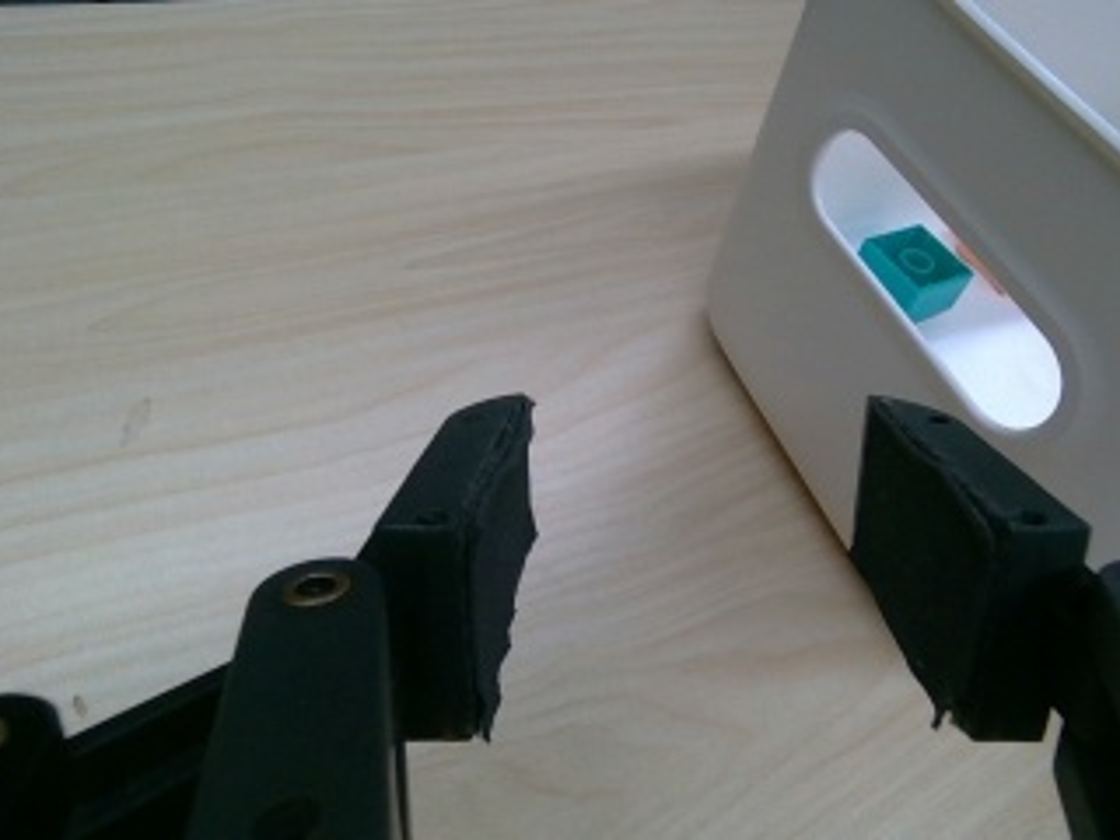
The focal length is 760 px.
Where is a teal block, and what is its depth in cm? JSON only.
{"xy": [925, 274], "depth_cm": 29.7}
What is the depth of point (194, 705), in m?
0.07
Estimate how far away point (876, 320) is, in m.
0.19
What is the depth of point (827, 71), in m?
0.18
